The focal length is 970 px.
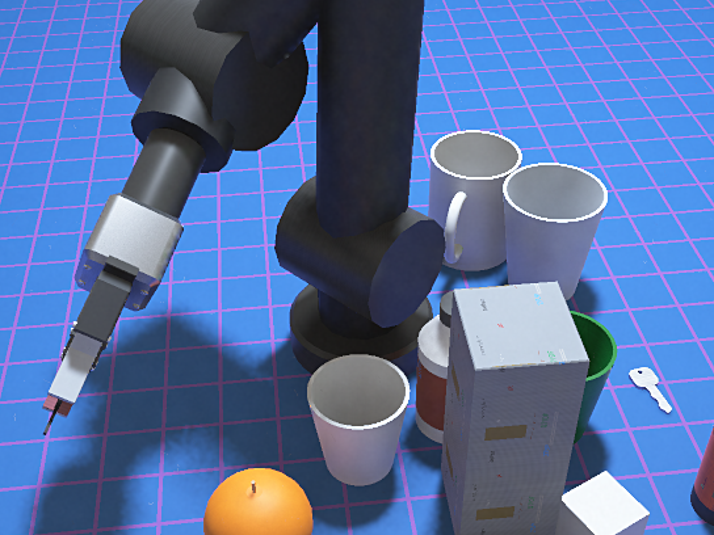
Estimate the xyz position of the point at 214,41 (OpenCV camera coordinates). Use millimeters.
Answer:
(-97, -154, 666)

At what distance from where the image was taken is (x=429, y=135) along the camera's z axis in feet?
3.693

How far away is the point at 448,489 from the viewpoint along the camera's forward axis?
28.18 inches

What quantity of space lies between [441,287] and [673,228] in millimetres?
255

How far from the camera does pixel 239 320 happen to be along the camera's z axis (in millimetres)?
883

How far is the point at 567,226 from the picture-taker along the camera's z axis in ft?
2.692

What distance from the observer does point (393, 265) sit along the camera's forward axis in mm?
745

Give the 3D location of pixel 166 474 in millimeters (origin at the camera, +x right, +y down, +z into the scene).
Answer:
(-148, 160, 747)

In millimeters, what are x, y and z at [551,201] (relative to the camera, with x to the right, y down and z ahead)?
(181, -61, 903)

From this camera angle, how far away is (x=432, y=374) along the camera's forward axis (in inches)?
28.60

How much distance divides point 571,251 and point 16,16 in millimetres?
930

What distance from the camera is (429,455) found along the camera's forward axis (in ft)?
2.487

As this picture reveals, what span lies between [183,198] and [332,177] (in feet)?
0.383

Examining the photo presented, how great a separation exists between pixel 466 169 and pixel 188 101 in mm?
366

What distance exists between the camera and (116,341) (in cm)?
86.4

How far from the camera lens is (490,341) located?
0.591 metres
